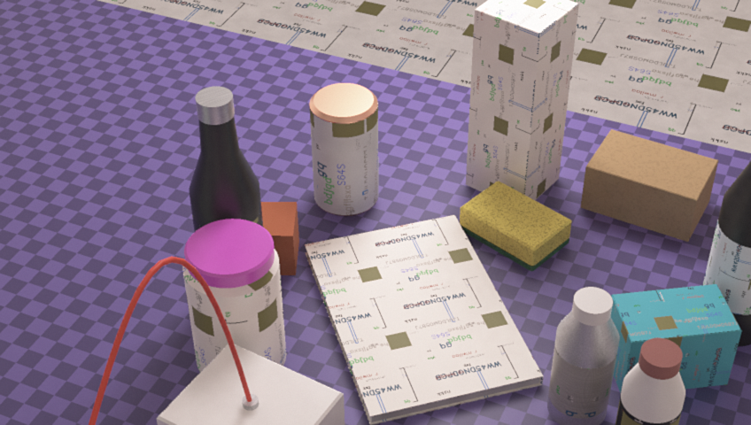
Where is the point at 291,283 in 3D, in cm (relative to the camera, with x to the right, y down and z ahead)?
(-7.9, 6.7, 111.4)

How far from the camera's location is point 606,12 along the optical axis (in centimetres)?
289.9

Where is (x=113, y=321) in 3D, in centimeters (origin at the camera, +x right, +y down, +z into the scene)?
(-23.9, 10.0, 107.6)

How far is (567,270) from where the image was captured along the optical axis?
1.125 meters

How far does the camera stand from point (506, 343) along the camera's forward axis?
103.6cm

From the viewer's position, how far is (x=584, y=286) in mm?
1108

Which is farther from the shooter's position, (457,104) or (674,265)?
(457,104)

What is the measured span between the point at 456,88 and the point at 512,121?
239 mm

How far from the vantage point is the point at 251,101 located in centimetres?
135.0

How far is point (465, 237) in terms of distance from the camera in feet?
3.758

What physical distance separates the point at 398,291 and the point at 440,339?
7.2cm

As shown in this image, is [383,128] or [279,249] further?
[383,128]

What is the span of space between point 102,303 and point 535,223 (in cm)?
41.6

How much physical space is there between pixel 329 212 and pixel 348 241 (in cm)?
6.2

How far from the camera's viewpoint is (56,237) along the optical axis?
116.8cm

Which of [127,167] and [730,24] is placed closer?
[127,167]

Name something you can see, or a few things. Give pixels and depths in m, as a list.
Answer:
- bottle [584,360]: 0.922 m

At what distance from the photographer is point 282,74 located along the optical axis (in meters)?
1.393
